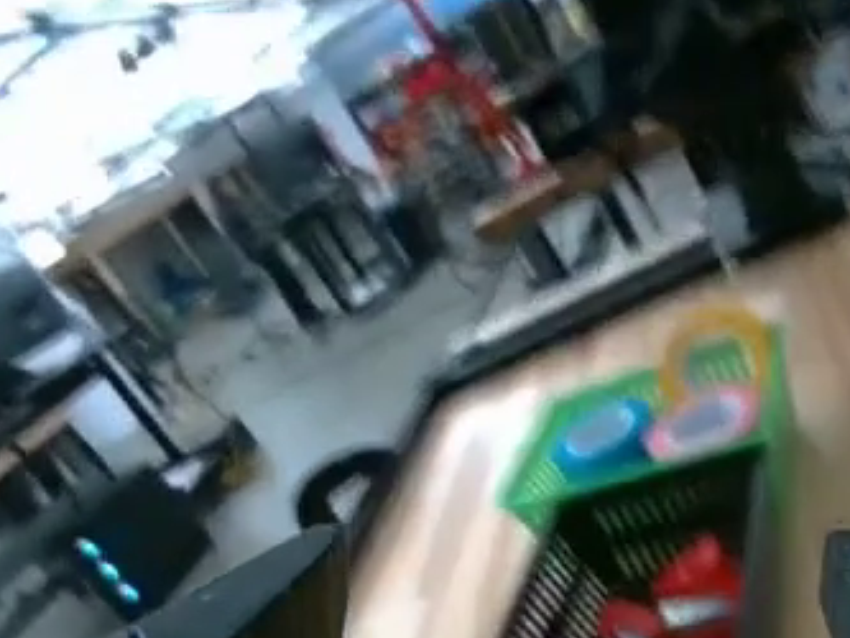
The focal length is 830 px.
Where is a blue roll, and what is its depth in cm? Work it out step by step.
Location: (598, 447)
Endpoints: (551, 457), (650, 424)
Apparent size = √((650 - 551)² + (457 - 424)²) = 104 px
Real size ≈ 5.8 cm
Distance = focal length · real size / apparent size = 830 · 5.8 / 104 = 46.3 cm
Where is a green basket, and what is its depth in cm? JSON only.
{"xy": [534, 491], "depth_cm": 45.3}
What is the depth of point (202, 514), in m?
3.824
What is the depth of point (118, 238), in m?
4.114
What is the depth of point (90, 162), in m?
4.003
